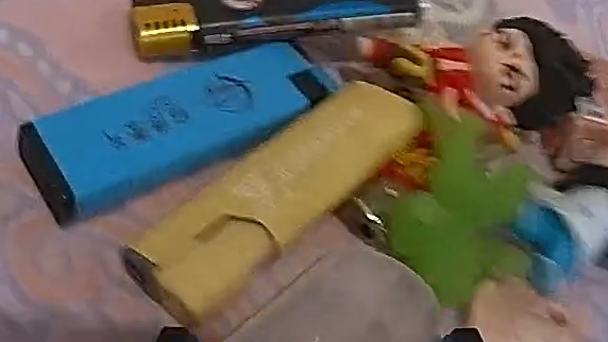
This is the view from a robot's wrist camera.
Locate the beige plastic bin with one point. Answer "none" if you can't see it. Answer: none
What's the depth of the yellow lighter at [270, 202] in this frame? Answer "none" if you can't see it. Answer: Looks like 139 millimetres.
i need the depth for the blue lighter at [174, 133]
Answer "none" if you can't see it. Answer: Its depth is about 144 millimetres.
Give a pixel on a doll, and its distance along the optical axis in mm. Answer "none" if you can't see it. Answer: [525, 85], 173 millimetres
